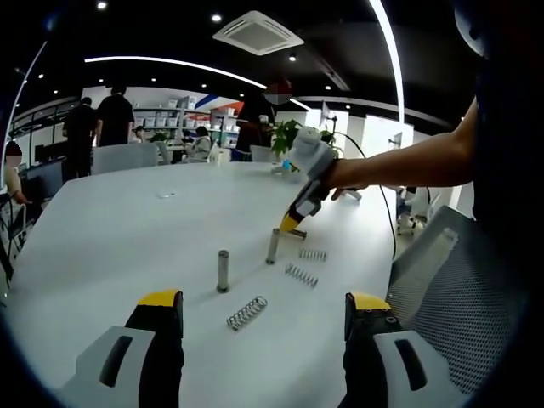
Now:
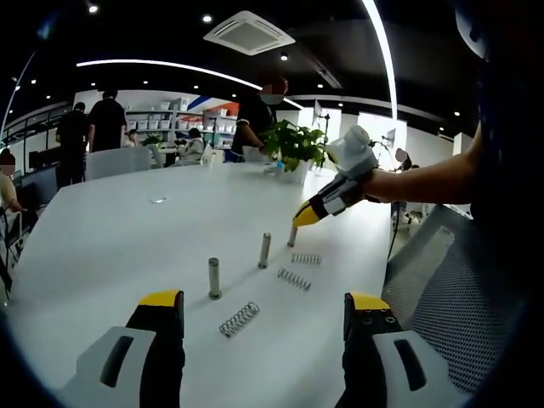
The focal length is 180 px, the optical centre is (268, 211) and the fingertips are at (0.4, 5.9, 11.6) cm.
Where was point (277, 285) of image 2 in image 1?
[284, 280]
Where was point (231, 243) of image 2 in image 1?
[238, 239]
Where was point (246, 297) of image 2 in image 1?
[254, 291]
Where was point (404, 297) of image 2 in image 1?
[407, 297]
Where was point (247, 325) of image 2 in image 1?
[254, 319]
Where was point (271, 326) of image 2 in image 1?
[277, 322]
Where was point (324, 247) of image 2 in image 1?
[330, 245]
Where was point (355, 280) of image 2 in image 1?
[360, 279]
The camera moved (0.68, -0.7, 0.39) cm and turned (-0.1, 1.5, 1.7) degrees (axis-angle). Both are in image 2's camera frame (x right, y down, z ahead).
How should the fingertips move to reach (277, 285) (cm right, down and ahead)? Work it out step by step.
In image 1: (284, 280)
Lens distortion: small
With the camera's turn undone = (284, 280) rotated by (0.1, -1.5, -1.7) degrees = (281, 279)
Disparity in y = 279 - 285 = -6 px, too small to triangulate
Depth by eye ~ 24.4 cm
Right of the camera ~ 1.3 cm
Down from the camera ~ 10.7 cm
Offset = (right, down, depth) - fingertips = (1.3, 10.7, 24.4) - (0.4, 5.9, 11.6) = (0.9, 4.8, 12.8) cm
Would closing now pinch that exact spot? no
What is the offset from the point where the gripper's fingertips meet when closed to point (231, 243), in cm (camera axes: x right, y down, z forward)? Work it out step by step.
In image 1: (238, 239)
Lens distortion: small
With the camera's turn undone = (238, 239) rotated by (0.1, -1.5, -1.7) degrees = (234, 240)
Disparity in x = 234 - 231 = 3 px, too small to triangulate
Depth by eye ~ 33.3 cm
Right of the camera ~ -7.0 cm
Down from the camera ~ 6.1 cm
Offset = (right, down, depth) - fingertips = (-7.0, 6.1, 33.3) - (0.4, 5.9, 11.6) = (-7.4, 0.2, 21.7) cm
Would closing now pinch that exact spot? no
